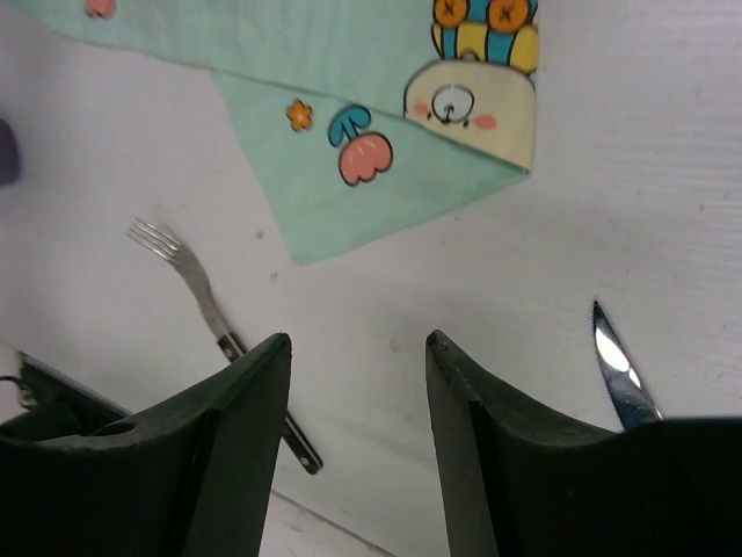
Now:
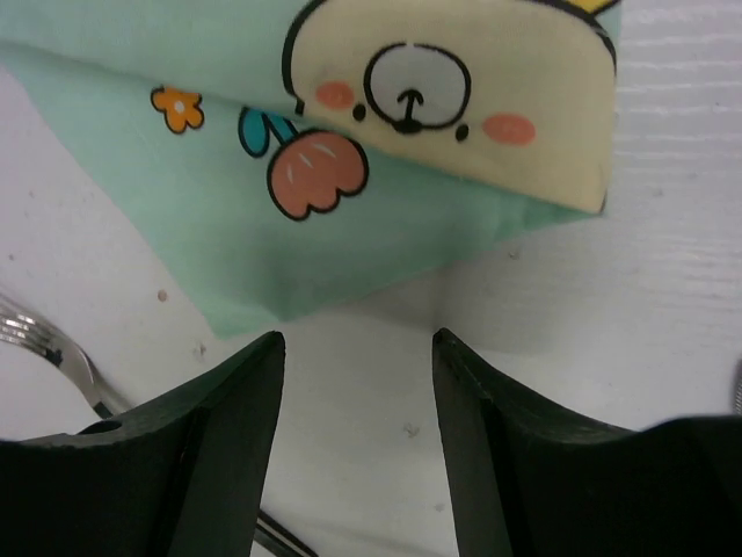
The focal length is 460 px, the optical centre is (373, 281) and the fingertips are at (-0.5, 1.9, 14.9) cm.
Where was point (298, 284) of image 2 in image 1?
[343, 230]
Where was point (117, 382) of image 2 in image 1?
[219, 297]
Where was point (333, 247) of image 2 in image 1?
[368, 204]
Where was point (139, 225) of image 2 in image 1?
[261, 186]
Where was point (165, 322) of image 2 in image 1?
[257, 253]
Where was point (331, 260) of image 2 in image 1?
[365, 213]
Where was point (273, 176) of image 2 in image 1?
[342, 159]
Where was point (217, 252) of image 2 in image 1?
[302, 207]
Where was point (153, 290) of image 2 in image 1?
[255, 231]
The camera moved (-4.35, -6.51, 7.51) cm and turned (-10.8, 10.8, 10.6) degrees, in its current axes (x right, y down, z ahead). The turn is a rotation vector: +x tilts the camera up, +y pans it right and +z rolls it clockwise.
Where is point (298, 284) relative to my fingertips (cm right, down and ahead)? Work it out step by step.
In image 1: (343, 230)
Lens distortion: small
With the camera's turn undone = (343, 230) rotated by (10.8, -10.8, -10.6) degrees = (233, 152)
Shift in y = 152 - 284 = -132 px
Pixels from centre = 152 - 281 = -129 px
Depth = (focal length · move down - pixels from centre · move ahead) / shift = (460 · (-6.51) - (-129) · 7.51) / (-132) = (-2994.6 - (-968.79)) / (-132) = -2025.81 / (-132) = 15.3 cm
Right of the camera = (x - centre x) · depth / focal length = (298 - 373) · 15.3 / 460 = -2.5 cm
Down from the camera = (y - centre y) · depth / focal length = (284 - 281) · 15.3 / 460 = 0.1 cm
From the fingertips = (right, down, depth) - fingertips = (-2.5, 0.1, 15.3) - (-0.5, 1.9, 14.9) = (-2.0, -1.8, 0.4) cm
If I closed now, would that point be between the fingertips? no
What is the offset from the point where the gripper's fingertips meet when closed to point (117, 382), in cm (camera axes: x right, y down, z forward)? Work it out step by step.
In image 1: (219, 297)
Lens distortion: small
With the camera's turn undone = (219, 297) rotated by (10.8, -10.8, -10.6) degrees = (112, 247)
Shift in y = 247 - 382 = -135 px
Pixels from centre = 247 - 281 = -34 px
Depth = (focal length · move down - pixels from centre · move ahead) / shift = (460 · (-6.51) - (-34) · 7.51) / (-135) = (-2994.6 - (-255.34)) / (-135) = -2739.26 / (-135) = 20.3 cm
Right of the camera = (x - centre x) · depth / focal length = (117 - 373) · 20.3 / 460 = -11.3 cm
Down from the camera = (y - centre y) · depth / focal length = (382 - 281) · 20.3 / 460 = 4.5 cm
From the fingertips = (right, down, depth) - fingertips = (-11.3, 4.5, 20.3) - (-0.5, 1.9, 14.9) = (-10.8, 2.6, 5.4) cm
If I closed now, would that point be between the fingertips? no
